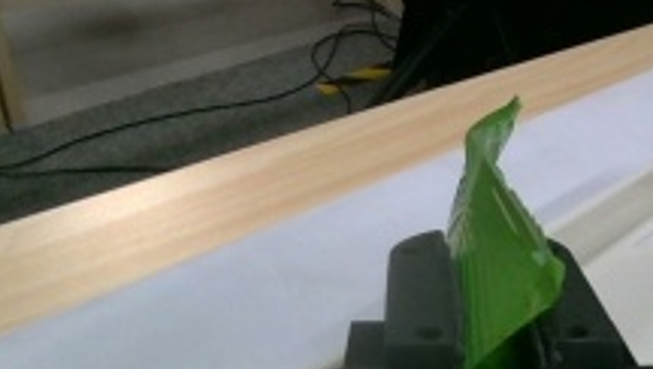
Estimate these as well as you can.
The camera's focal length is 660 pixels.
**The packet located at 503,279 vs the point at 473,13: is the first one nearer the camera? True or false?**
true

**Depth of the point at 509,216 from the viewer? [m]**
0.090 m

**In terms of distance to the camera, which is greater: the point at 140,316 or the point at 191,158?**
the point at 191,158

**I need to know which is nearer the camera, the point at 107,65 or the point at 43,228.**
the point at 43,228

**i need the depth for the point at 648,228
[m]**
0.307 m

